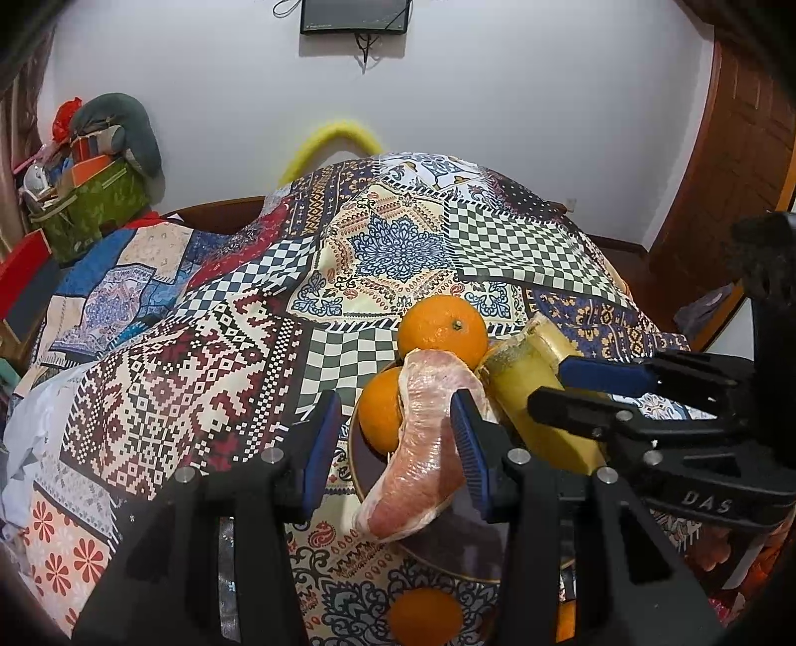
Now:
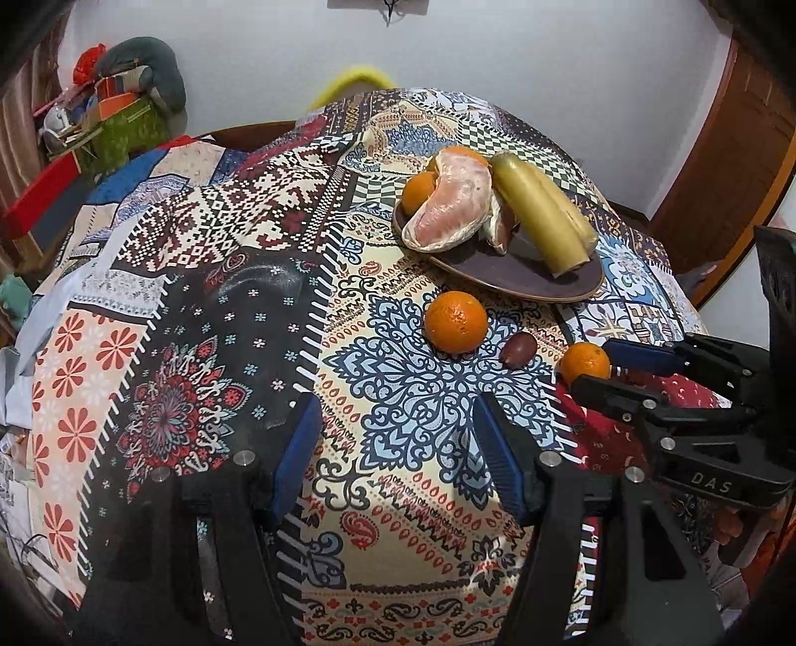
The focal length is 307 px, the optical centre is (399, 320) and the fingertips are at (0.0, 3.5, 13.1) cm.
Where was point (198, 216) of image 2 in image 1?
[125, 420]
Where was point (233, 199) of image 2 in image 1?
[157, 395]
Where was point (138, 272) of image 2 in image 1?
[85, 473]
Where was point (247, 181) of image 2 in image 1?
[171, 365]
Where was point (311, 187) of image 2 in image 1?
[244, 383]
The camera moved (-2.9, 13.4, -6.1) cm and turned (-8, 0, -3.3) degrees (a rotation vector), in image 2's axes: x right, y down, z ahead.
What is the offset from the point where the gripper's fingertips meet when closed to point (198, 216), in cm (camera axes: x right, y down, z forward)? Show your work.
Same point in image 1: (125, 420)
Lens distortion: too large to triangulate
Estimated depth ≈ 21.9 cm
Right of the camera ≈ -17.9 cm
Down from the camera ≈ -9.2 cm
From the fingertips = (right, down, depth) - fingertips = (-17.9, -9.2, 21.9) - (0.0, 3.5, 13.1) = (-17.9, -12.7, 8.8) cm
Between the fingers? no
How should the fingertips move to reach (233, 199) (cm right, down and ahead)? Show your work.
Same point in image 1: (157, 395)
Lens distortion: too large to triangulate
Estimated depth ≈ 23.7 cm
Right of the camera ≈ -15.3 cm
Down from the camera ≈ -11.2 cm
From the fingertips = (right, down, depth) - fingertips = (-15.3, -11.2, 23.7) - (0.0, 3.5, 13.1) = (-15.3, -14.7, 10.6) cm
Between the fingers? no
